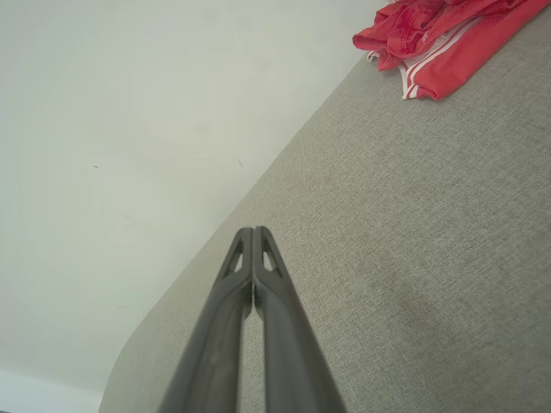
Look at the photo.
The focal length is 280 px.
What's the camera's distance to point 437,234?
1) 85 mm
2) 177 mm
2) 177 mm
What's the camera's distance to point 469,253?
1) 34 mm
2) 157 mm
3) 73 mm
2) 157 mm
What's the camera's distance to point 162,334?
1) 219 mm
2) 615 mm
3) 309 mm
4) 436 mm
4) 436 mm
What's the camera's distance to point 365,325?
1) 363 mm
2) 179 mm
2) 179 mm
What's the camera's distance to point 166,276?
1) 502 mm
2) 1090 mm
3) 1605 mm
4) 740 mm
4) 740 mm
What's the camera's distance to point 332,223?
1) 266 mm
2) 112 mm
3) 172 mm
1) 266 mm
